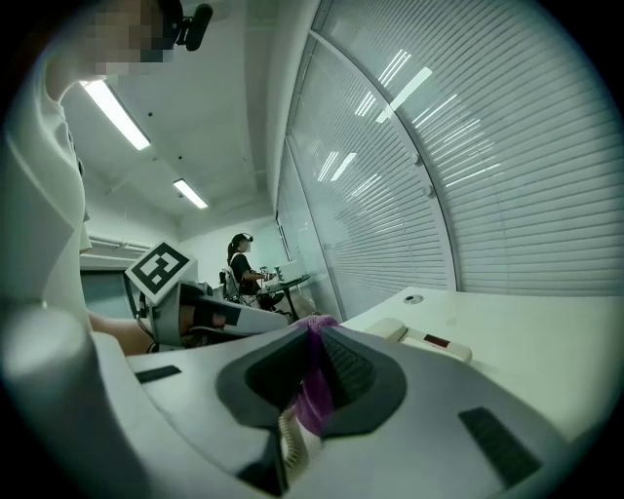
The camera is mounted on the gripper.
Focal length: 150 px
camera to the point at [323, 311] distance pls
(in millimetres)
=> about 2123 mm
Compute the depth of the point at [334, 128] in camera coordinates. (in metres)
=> about 0.687 m
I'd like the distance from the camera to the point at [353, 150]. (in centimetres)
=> about 63.0 cm
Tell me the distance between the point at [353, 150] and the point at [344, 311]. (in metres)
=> about 1.295 m
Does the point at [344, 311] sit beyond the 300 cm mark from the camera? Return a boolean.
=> false
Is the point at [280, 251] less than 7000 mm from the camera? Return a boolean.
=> true
